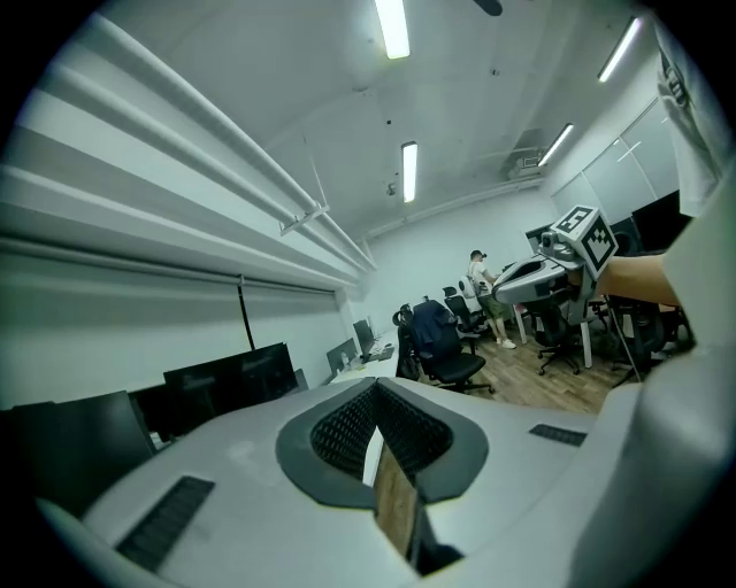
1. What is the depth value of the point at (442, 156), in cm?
about 248.2 cm
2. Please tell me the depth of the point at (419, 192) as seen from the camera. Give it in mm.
about 3390 mm
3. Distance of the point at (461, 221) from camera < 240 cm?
no
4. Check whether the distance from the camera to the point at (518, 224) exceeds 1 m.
yes
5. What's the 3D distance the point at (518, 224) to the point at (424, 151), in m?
about 2.795 m
